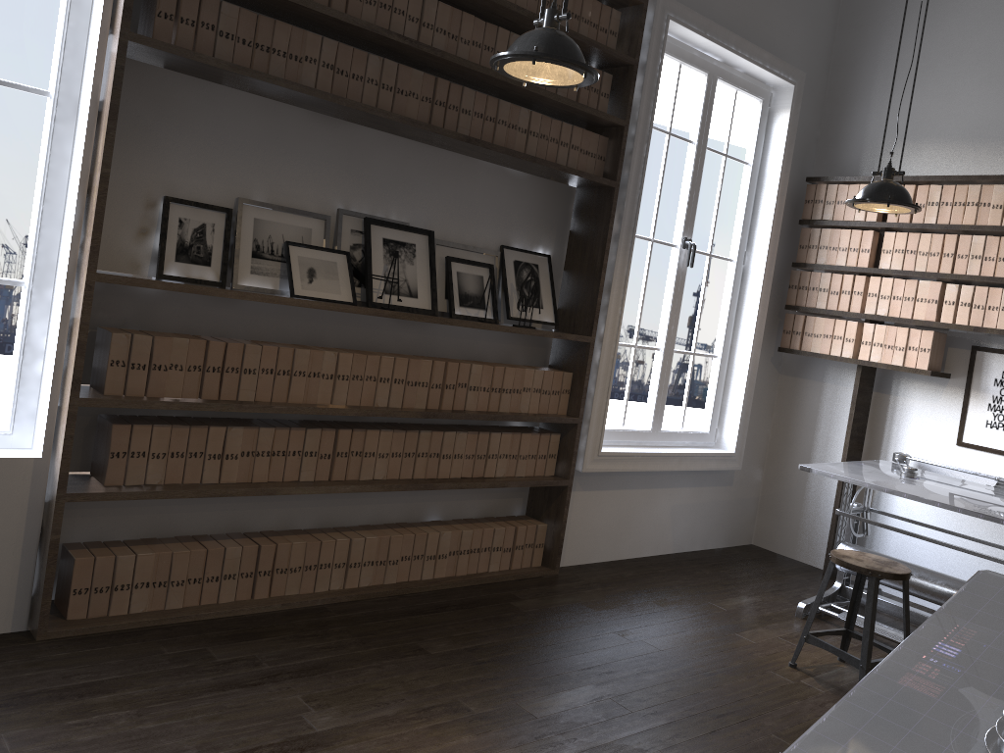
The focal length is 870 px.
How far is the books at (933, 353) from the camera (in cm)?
493.1
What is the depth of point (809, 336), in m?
5.442
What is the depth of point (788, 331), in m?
5.556
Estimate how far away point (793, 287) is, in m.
5.545
